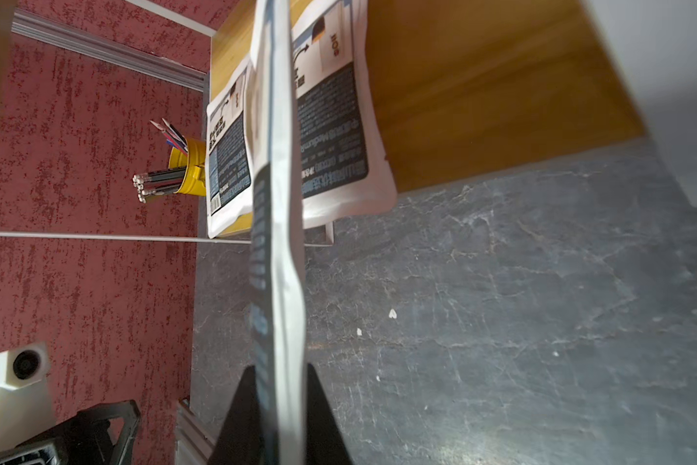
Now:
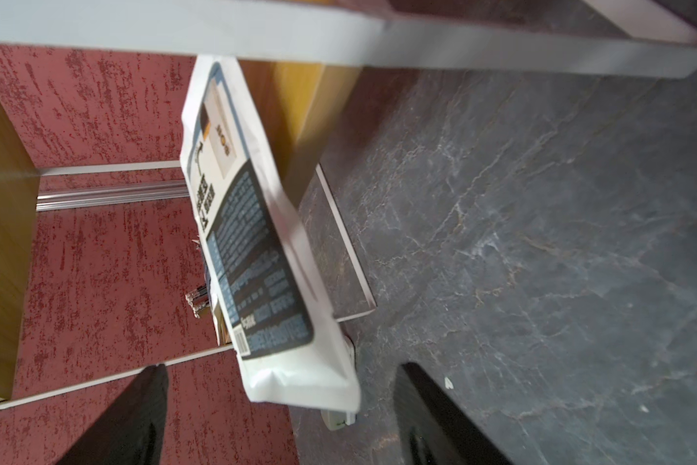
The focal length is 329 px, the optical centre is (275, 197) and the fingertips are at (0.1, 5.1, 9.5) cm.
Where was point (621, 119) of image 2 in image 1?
[643, 157]
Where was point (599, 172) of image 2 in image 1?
[604, 191]
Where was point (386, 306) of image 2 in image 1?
[351, 243]
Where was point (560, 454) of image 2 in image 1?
[474, 374]
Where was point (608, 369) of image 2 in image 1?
[542, 325]
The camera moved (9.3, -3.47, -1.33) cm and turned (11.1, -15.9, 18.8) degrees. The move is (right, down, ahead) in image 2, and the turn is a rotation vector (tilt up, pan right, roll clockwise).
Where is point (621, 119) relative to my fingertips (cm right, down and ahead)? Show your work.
Same point in image 1: (643, 157)
Lens distortion: small
Without the rotation = (643, 157) rotated by (-11.1, 15.9, -18.8) degrees = (870, 32)
Parallax in x = 870 - 621 = 249 px
Pixels from centre = 870 - 275 = 595 px
Depth = (focal length · move right - pixels from centre · move ahead) / parallax = (329 · 9.3 - 595 · (-1.33)) / 249 = (3059.7 - (-791.35)) / 249 = 3851.05 / 249 = 15.5 cm
Right of the camera ≈ 16.4 cm
Down from the camera ≈ -3.4 cm
From the fingertips = (right, down, depth) - fingertips = (16.4, -3.4, 15.5) - (0.1, 5.1, 9.5) = (16.3, -8.5, 6.0) cm
Between the fingers? no
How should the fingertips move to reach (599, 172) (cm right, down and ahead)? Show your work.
Same point in image 1: (604, 191)
Lens distortion: small
Without the rotation = (604, 191) rotated by (-11.1, 15.9, -18.8) degrees = (831, 96)
Parallax in x = 831 - 599 = 232 px
Pixels from centre = 831 - 275 = 556 px
Depth = (focal length · move right - pixels from centre · move ahead) / parallax = (329 · 9.3 - 556 · (-1.33)) / 232 = (3059.7 - (-739.48)) / 232 = 3799.18 / 232 = 16.4 cm
Right of the camera ≈ 16.2 cm
Down from the camera ≈ -1.1 cm
From the fingertips = (right, down, depth) - fingertips = (16.2, -1.1, 16.4) - (0.1, 5.1, 9.5) = (16.1, -6.2, 6.9) cm
Between the fingers? no
